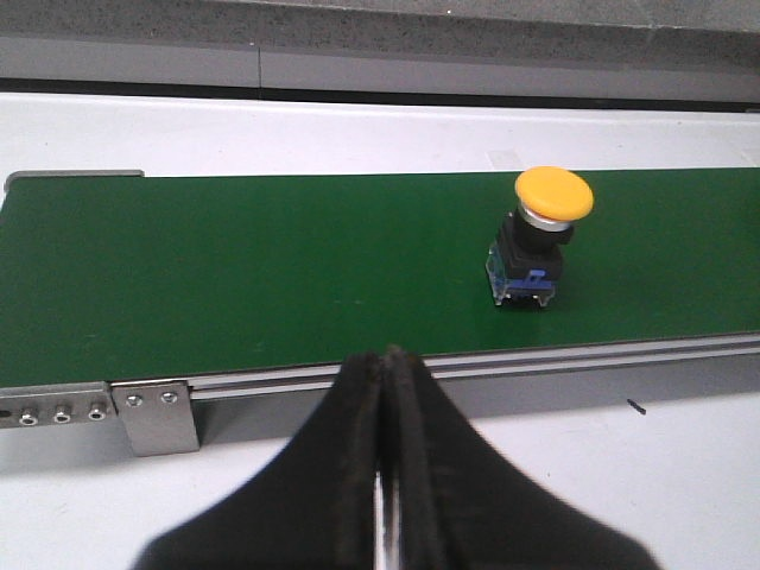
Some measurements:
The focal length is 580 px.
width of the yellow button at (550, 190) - 1.5 in
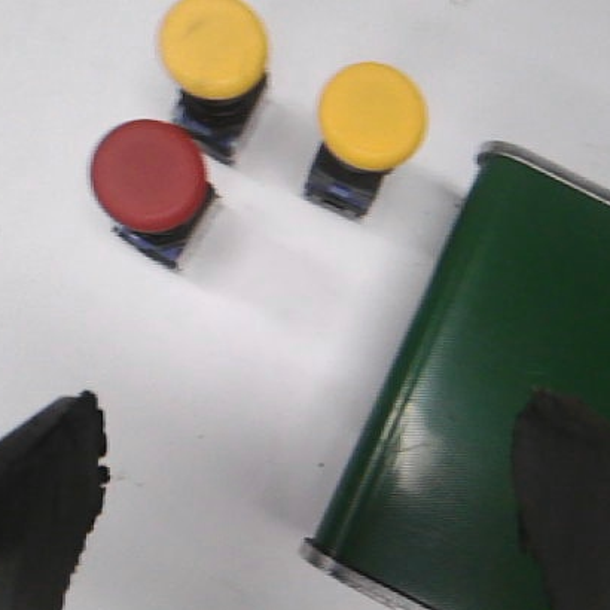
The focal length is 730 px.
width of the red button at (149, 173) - 1.5 in
